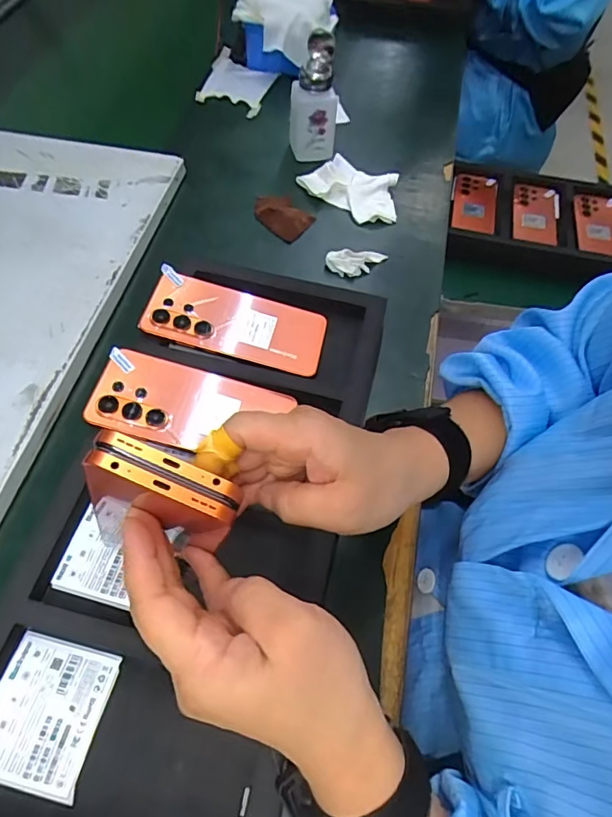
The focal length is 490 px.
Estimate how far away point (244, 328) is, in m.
0.471
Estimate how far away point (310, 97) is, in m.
0.578
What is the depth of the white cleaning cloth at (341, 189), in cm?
62.3
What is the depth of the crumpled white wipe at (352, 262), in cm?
55.9
